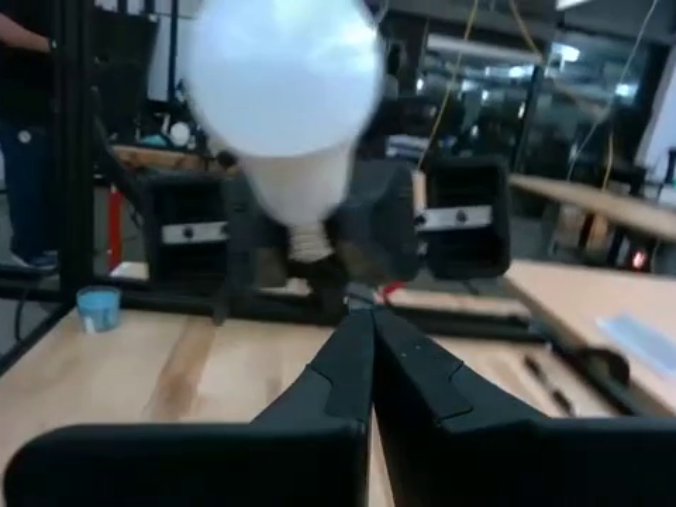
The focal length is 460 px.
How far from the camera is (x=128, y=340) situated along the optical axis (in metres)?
0.566

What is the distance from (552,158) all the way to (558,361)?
4.232 m

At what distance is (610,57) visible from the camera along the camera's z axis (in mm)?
4267

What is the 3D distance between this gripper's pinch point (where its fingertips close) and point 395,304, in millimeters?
653

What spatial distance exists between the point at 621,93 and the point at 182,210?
5.164 metres

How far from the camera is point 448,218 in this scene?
0.228 metres

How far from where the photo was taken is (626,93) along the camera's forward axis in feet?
14.168

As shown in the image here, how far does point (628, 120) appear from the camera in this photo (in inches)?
171.11

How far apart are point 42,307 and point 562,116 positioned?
4.713 meters

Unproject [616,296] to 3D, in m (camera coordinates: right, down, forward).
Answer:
(0.618, 0.096, 1.012)

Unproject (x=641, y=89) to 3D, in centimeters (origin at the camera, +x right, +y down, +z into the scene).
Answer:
(289.5, -156.5, 431.4)

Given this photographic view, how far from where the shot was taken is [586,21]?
4.219 metres

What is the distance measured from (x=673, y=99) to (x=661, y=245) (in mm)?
2657

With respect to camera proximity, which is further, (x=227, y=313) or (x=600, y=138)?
(x=600, y=138)

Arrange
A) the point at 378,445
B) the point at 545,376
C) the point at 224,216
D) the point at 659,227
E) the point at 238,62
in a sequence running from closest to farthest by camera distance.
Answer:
the point at 238,62
the point at 224,216
the point at 378,445
the point at 545,376
the point at 659,227

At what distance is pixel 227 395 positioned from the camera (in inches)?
19.49

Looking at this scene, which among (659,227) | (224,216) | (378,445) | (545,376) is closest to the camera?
(224,216)

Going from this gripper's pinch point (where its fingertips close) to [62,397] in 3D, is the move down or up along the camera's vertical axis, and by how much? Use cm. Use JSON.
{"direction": "down", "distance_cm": 12.5}

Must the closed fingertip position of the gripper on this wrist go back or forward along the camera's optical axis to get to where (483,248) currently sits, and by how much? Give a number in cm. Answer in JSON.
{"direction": "forward", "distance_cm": 13.0}

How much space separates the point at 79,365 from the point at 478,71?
446.7 cm

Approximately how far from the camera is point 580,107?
4.325 m

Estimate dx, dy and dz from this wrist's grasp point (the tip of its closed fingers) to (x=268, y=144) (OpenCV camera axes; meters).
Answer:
(-0.030, -0.048, 0.018)

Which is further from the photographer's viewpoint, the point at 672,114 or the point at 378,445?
the point at 672,114

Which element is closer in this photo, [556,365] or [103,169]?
[103,169]

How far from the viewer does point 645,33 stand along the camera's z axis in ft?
13.939

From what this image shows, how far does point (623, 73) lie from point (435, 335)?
477.1cm

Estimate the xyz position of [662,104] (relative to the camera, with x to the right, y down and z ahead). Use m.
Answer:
(3.063, -1.402, 4.268)
